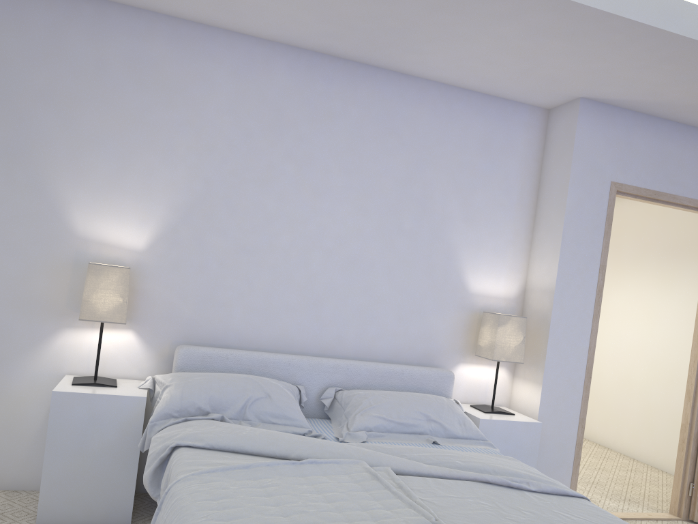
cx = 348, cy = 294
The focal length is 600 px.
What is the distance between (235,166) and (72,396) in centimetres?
142

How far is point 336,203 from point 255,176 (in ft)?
1.56

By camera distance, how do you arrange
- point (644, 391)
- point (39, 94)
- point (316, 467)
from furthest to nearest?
1. point (644, 391)
2. point (39, 94)
3. point (316, 467)

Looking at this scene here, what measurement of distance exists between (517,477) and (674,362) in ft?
11.6

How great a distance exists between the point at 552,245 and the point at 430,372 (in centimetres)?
106

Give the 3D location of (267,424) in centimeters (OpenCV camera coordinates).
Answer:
(-38, 61, 285)

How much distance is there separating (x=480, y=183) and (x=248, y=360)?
1767mm

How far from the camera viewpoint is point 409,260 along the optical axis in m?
3.59

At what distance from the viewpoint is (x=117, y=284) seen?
2.88m

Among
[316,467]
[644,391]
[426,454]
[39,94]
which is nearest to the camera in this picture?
[316,467]

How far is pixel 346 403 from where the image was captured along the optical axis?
318 centimetres

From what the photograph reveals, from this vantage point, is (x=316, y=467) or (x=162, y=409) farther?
(x=162, y=409)

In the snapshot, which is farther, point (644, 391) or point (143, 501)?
point (644, 391)

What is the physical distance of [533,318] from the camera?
3718 mm

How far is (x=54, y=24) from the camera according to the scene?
298 cm

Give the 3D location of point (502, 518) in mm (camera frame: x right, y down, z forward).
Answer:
(513, 748, 2014)

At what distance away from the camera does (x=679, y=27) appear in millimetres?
2632

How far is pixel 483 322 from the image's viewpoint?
12.0 ft

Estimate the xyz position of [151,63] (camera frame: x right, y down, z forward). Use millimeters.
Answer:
(-1018, -1189, 3115)

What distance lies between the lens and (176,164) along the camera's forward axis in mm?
3176

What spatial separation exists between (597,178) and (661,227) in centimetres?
239

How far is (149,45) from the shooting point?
10.2 feet

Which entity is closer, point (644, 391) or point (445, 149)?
point (445, 149)
